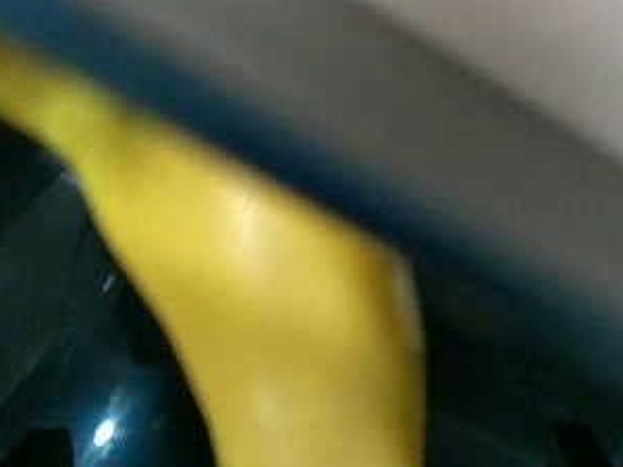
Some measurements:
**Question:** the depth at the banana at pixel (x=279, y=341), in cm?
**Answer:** The banana at pixel (x=279, y=341) sits about 12.7 cm away.

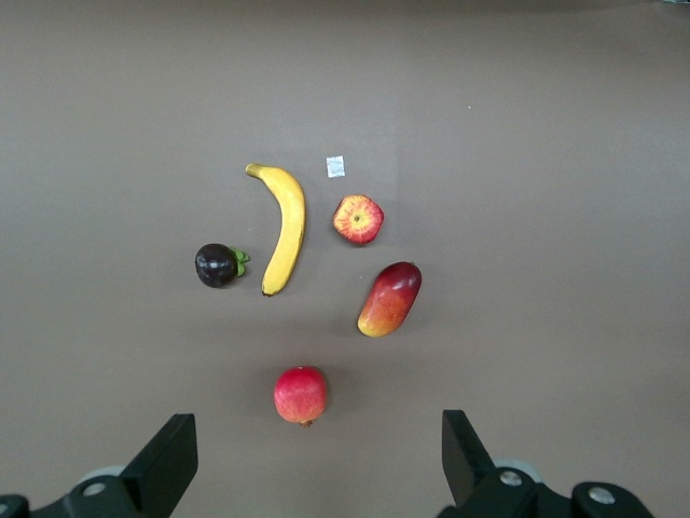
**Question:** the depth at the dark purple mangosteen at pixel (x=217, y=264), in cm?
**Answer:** The dark purple mangosteen at pixel (x=217, y=264) sits about 57.3 cm away.

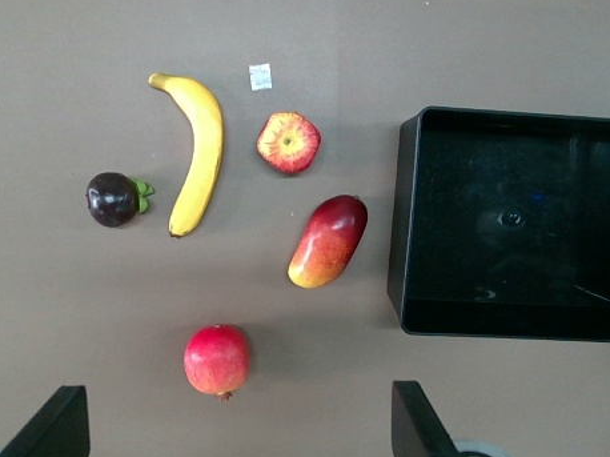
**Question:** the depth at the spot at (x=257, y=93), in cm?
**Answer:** The spot at (x=257, y=93) sits about 60.3 cm away.

